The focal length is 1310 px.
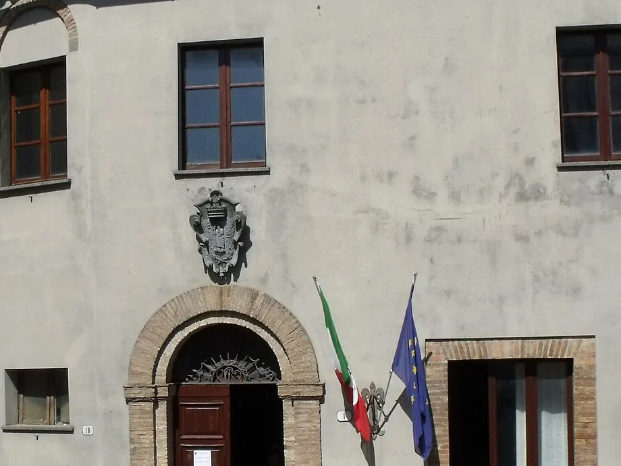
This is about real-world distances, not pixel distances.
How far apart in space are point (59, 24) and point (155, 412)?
15.6 ft

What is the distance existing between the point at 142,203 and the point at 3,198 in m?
1.99

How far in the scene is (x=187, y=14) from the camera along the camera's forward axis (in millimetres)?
15087

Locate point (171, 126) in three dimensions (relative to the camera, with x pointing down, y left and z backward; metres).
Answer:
(-1.23, 1.60, -15.01)

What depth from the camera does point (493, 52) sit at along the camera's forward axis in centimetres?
1465

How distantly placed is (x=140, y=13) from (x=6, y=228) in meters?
3.09

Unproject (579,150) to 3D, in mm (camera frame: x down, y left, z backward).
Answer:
(-910, -2956, -14718)

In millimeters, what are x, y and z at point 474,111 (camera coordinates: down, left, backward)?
(-1335, -1795, -14627)

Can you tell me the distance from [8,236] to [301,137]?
3.84 m

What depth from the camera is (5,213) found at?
15741mm

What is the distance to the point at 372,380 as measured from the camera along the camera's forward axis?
47.7ft

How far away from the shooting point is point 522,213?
14488mm

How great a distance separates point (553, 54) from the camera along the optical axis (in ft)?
47.8

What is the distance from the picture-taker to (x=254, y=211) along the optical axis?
14847 mm

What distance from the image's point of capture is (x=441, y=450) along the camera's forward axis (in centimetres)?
1431

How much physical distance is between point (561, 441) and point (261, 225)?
13.3 feet

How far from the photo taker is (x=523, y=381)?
14.6 meters

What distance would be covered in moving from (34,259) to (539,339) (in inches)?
234
